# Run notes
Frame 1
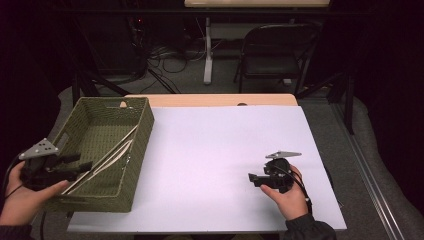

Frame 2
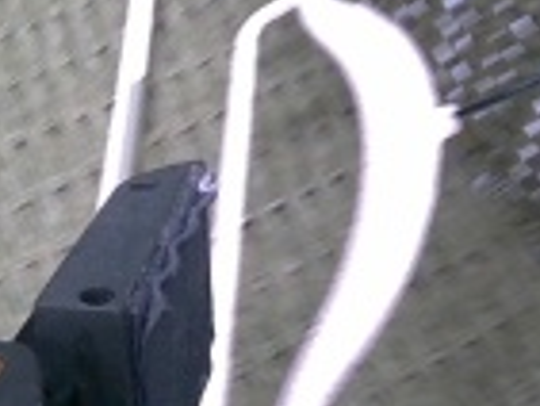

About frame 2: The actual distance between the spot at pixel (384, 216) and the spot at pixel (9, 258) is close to 13 centimeters.
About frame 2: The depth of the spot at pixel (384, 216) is 28 centimeters.
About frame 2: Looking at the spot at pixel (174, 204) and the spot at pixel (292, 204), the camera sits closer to the spot at pixel (174, 204).
